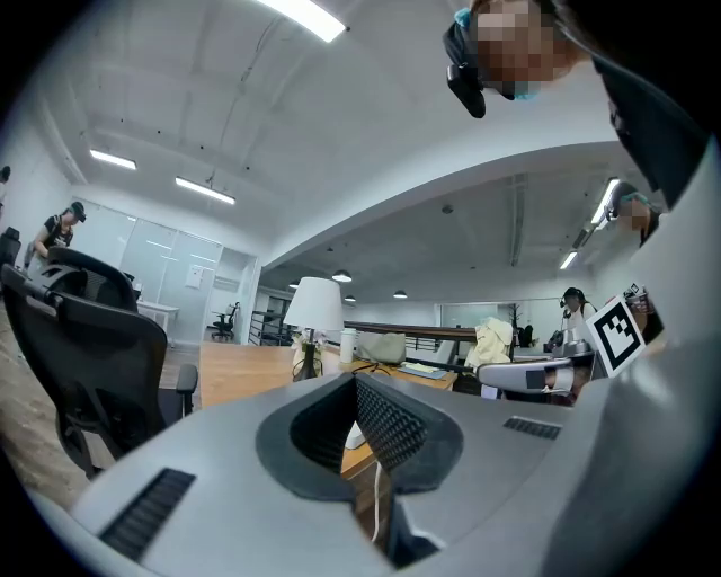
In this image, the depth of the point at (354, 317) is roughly 7.02 m.
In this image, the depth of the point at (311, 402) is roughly 0.07 m.
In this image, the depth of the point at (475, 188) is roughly 2.23 m.
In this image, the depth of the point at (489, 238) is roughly 3.32 m.
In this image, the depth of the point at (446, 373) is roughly 0.76 m.
